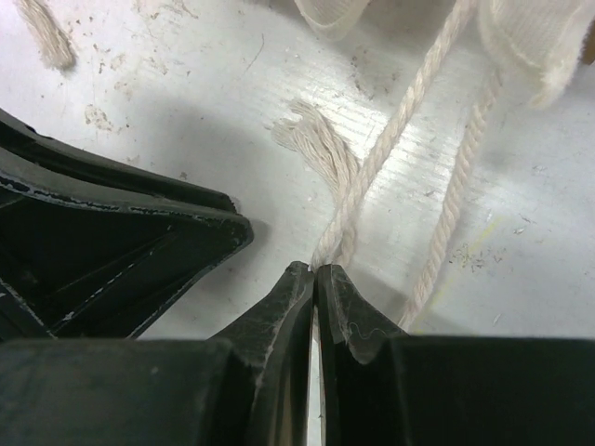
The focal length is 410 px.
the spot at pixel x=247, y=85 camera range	19.4 centimeters
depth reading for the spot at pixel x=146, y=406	3.2 centimeters
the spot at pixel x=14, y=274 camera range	12.1 centimeters
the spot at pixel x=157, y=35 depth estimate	21.4 centimeters
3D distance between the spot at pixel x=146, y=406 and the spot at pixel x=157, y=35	22.2 centimeters
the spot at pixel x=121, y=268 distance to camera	14.4 centimeters
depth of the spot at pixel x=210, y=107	20.2 centimeters
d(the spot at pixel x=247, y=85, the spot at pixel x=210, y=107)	2.2 centimeters
